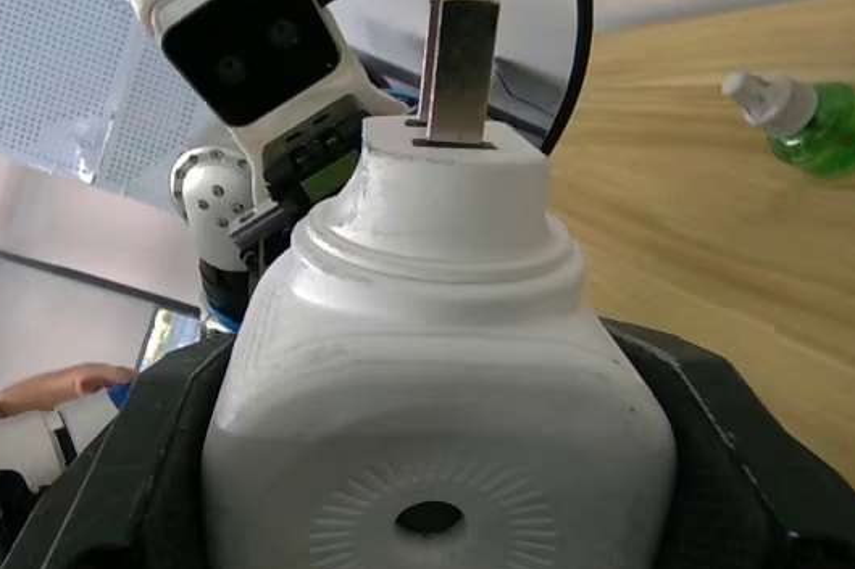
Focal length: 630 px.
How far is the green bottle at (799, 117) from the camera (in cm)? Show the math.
True size: about 4.0 cm
Opposite edges: (794, 165), (804, 85)
Size in the image = sqrt((804 - 794)^2 + (165 - 85)^2) = 81 px
Distance from the camera = focal length * true size / size in the image = 630 * 4.0 / 81 = 31.1 cm
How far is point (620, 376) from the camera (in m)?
0.068
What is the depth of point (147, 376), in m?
0.079
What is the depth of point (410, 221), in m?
0.070
